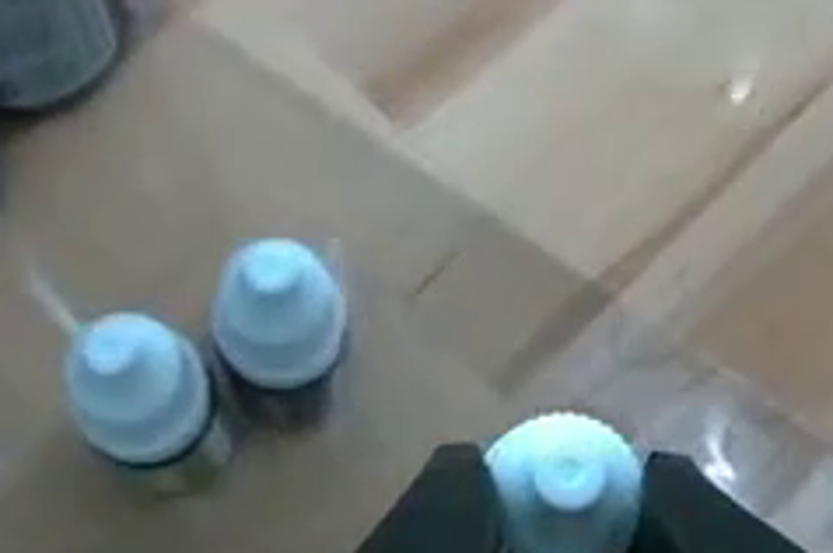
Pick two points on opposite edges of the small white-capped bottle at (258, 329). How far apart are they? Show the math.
Real size ≈ 1.8 cm
Opposite edges: (211, 320), (344, 346)
Size in pixels = √((344 − 211)² + (346 − 320)²) = 136 px
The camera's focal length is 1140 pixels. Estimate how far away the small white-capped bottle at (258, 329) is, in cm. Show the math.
Distance from the camera = focal length × real size / size in pixels = 1140 × 1.8 / 136 = 15.1 cm
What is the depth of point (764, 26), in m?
0.22
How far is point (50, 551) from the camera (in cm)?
17.3
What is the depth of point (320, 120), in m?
0.20
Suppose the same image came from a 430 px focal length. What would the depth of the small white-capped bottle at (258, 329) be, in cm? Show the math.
Distance from the camera = focal length × real size / size in pixels = 430 × 1.8 / 136 = 5.7 cm
